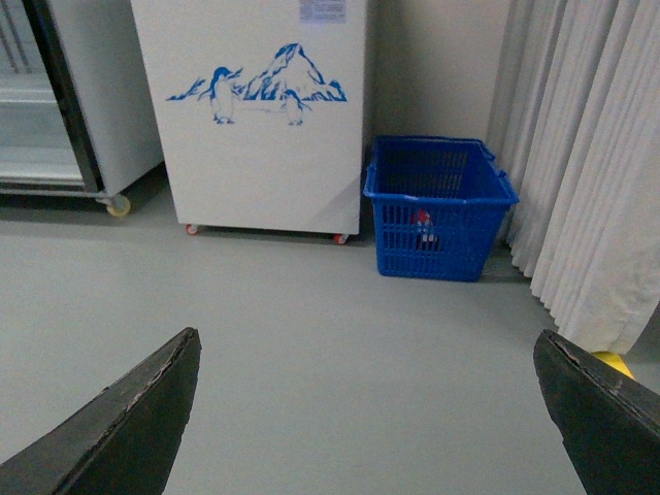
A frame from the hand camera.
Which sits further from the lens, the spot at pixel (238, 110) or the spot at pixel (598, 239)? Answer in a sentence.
It would be the spot at pixel (238, 110).
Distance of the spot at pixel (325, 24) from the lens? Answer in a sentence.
The spot at pixel (325, 24) sits about 827 millimeters away.
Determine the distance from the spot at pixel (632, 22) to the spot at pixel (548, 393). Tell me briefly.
About 752 millimeters apart.
